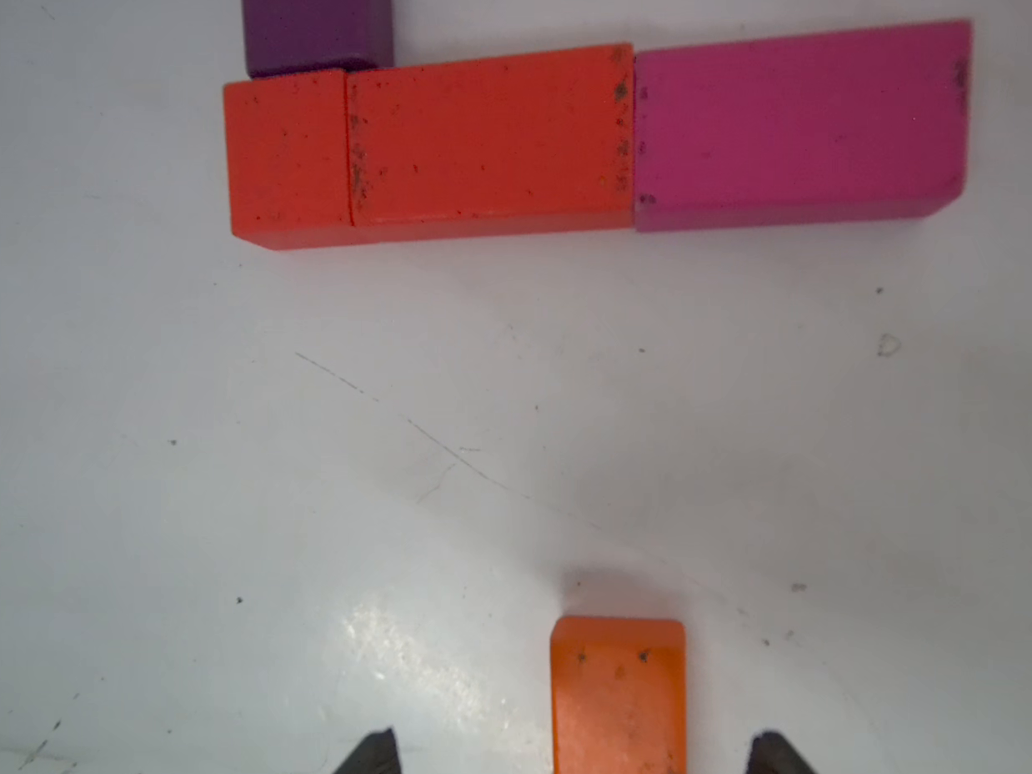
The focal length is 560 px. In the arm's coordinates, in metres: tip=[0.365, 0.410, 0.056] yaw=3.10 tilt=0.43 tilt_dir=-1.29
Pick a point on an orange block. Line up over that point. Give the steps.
Orange block: at (618, 771)
Spot straight below the gripper: (588, 704)
Error right in the image ≈ 0.007 m
Error up in the image ≈ -0.013 m
Image right, in the arm's axes = (cos(yaw), sin(yaw)) = (cos(3.10), sin(3.10)) = (-0.999, 0.042)
Image up, in the arm's axes = (-sin(yaw), cos(yaw)) = (-0.042, -0.999)
Move = error right × image right + error up × image up = 0.007 × (-0.999, 0.042) + (-0.013) × (-0.042, -0.999) = (-0.006, 0.013) m
Target = tip + move = (0.365, 0.410) + (-0.006, 0.013) = (0.359, 0.423) m
Length of the move = √((-0.006)² + 0.013²) = 0.014 m
Lined up before moving (within 0.02 m)? 0.014 < 0.02, so yes
